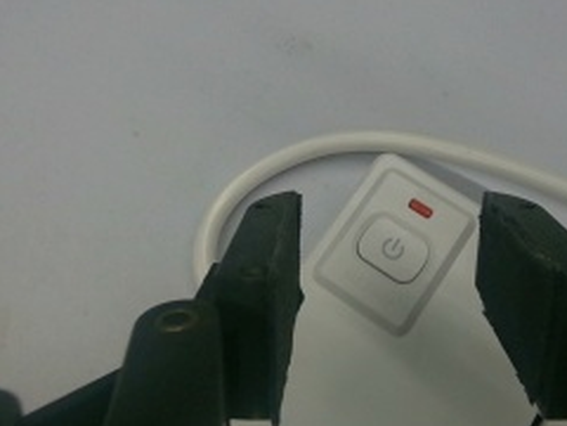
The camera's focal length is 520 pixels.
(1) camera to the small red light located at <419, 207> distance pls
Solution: 13.5 cm
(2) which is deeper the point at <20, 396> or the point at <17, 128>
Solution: the point at <17, 128>
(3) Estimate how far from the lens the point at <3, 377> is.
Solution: 16.7 cm
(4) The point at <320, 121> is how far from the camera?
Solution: 17.8 cm
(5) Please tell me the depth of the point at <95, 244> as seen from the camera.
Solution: 17.7 cm
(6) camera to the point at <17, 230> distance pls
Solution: 18.3 cm
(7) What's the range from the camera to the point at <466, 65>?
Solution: 17.6 cm
